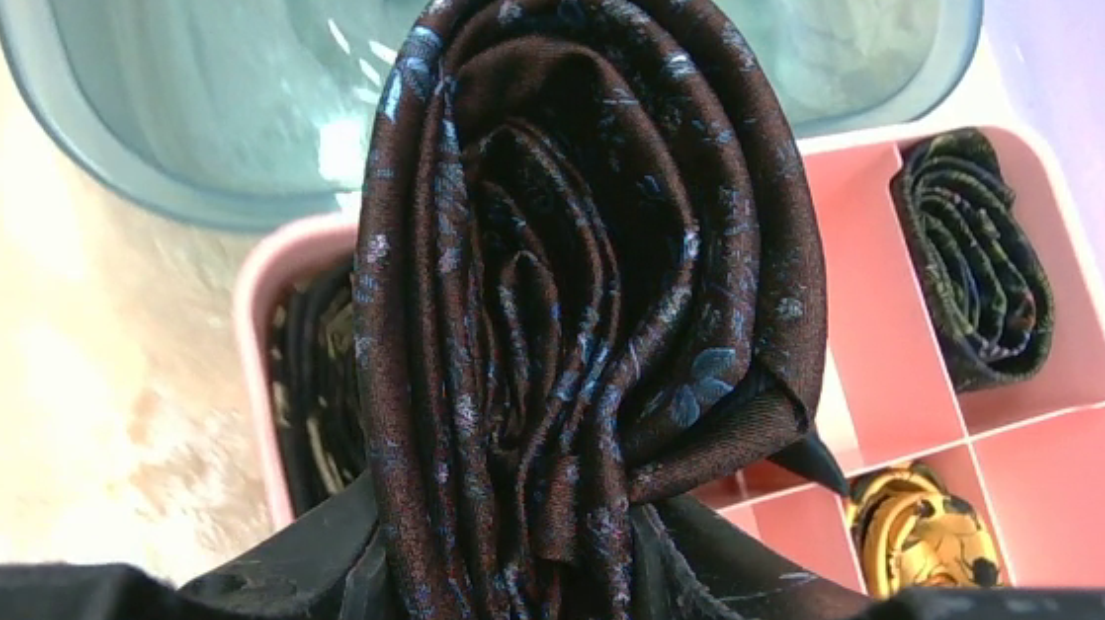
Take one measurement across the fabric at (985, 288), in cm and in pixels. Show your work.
Real size ≈ 9.7 cm
Edge pixels: (936, 136), (1015, 380)
Apparent size = √((1015 − 936)² + (380 − 136)²) = 256 px
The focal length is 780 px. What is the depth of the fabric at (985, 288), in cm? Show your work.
Distance from the camera = focal length × real size ÷ apparent size = 780 × 9.7 ÷ 256 = 29.6 cm
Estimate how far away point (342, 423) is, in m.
0.26
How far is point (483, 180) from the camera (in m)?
0.11
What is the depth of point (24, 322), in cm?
29.0
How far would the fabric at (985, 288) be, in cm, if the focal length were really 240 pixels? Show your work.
Distance from the camera = focal length × real size ÷ apparent size = 240 × 9.7 ÷ 256 = 9.1 cm
